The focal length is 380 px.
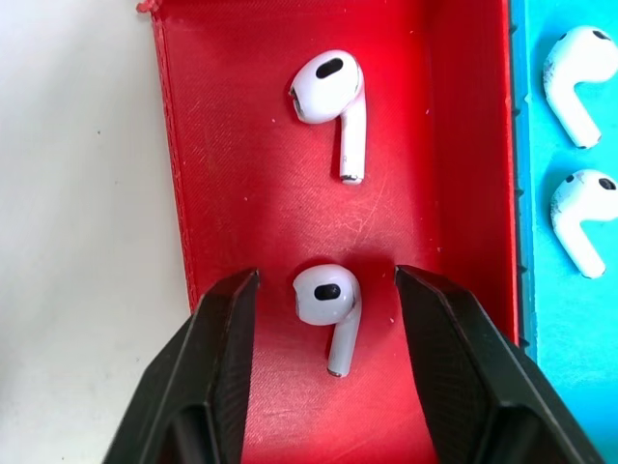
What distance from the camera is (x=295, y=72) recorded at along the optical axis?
0.107 m

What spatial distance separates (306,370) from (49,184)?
0.097 m

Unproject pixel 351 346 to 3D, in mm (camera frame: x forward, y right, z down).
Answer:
(110, 14, 33)

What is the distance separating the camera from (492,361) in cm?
6.2

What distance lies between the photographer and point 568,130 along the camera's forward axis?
0.110m

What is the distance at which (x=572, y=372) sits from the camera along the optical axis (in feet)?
0.392

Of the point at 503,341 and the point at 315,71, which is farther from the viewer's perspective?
the point at 315,71

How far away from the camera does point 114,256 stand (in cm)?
11.8

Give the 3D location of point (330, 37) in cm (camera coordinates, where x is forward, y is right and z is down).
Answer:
(10.6, 0.7, -5.5)

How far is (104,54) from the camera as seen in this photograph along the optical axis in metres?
0.111

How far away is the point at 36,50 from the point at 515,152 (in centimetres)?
13.3

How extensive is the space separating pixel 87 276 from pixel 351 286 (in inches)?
3.24

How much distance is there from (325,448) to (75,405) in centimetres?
8.3

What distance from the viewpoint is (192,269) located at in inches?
4.39

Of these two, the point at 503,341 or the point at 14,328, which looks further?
the point at 14,328

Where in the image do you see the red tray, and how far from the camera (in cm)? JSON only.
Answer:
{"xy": [193, 173], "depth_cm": 10.9}

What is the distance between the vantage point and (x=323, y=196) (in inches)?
4.36

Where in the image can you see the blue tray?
(542, 320)
